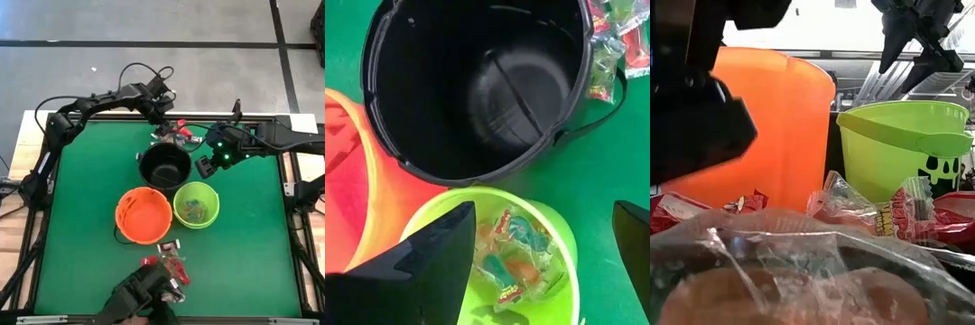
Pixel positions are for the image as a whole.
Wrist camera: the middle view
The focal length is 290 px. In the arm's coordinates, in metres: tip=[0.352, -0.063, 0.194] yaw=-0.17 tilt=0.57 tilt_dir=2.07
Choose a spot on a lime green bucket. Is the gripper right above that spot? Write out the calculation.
Lime green bucket: at (516, 262)
Spot straight below the gripper: (604, 196)
Error right in the image ~ -0.083 m
Error up in the image ~ -0.066 m
Image right, in the arm's axes = (cos(yaw), sin(yaw)) = (cos(-0.17), sin(-0.17)) = (0.986, -0.169)
Image up, in the arm's axes = (-sin(yaw), cos(yaw)) = (0.169, 0.986)
Move = error right * image right + error up * image up = -0.083 * (0.986, -0.169) + (-0.066) * (0.169, 0.986) = (-0.093, -0.051) m
Goal = tip + move = (0.352, -0.063) + (-0.093, -0.051) = (0.259, -0.114) m
Length of the move = sqrt((-0.093)**2 + (-0.051)**2) = 0.106 m
Lined up (within 0.02 m)? 0.106 >= 0.02, so no
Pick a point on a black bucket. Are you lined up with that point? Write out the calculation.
Black bucket: at (475, 81)
Spot straight below the gripper: (604, 196)
Error right in the image ~ -0.136 m
Error up in the image ~ 0.128 m
Image right, in the arm's axes = (cos(yaw), sin(yaw)) = (cos(-0.17), sin(-0.17)) = (0.986, -0.169)
Image up, in the arm's axes = (-sin(yaw), cos(yaw)) = (0.169, 0.986)
Move = error right * image right + error up * image up = -0.136 * (0.986, -0.169) + 0.128 * (0.169, 0.986) = (-0.112, 0.149) m
Goal = tip + move = (0.352, -0.063) + (-0.112, 0.149) = (0.240, 0.086) m
Length of the move = sqrt((-0.112)**2 + 0.149**2) = 0.186 m
Lined up (within 0.02 m)? 0.186 >= 0.02, so no
